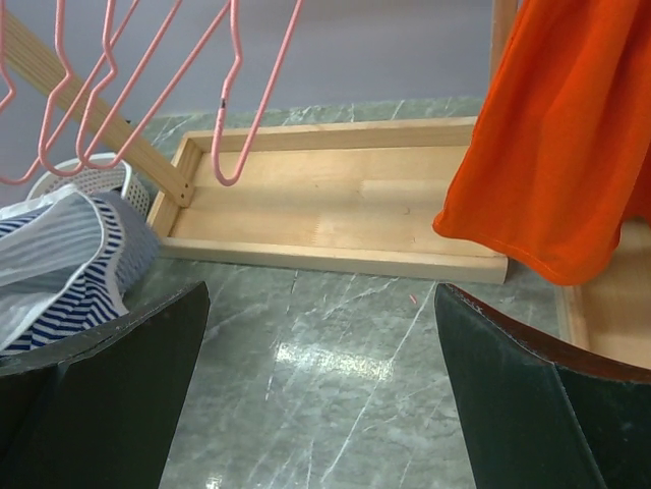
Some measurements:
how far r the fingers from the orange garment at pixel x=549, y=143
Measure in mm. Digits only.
203
